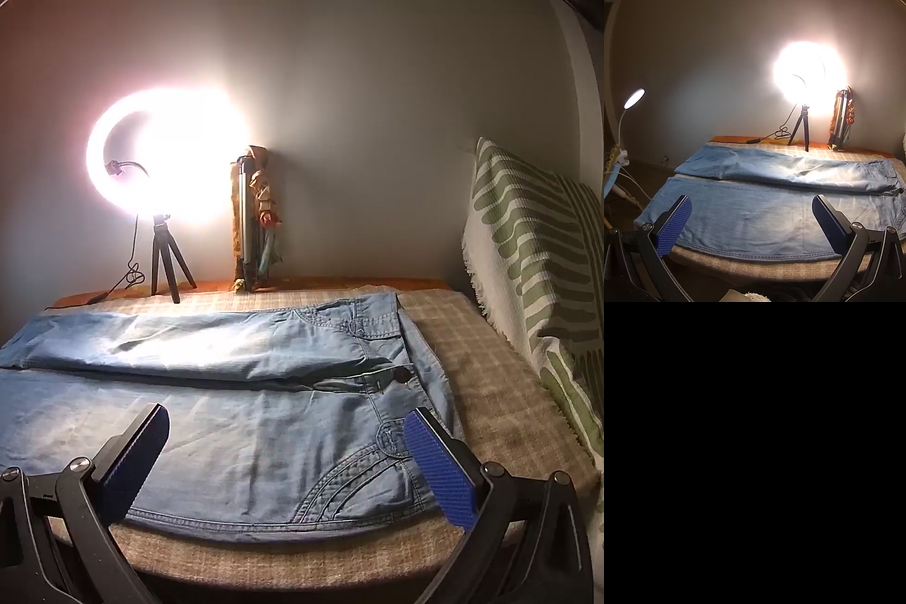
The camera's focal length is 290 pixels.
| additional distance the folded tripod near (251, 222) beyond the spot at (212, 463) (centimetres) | 32.0 |
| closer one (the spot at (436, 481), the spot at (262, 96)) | spot at (436, 481) |
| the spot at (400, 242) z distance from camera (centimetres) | 68.3 |
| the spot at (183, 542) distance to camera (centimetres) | 18.2 |
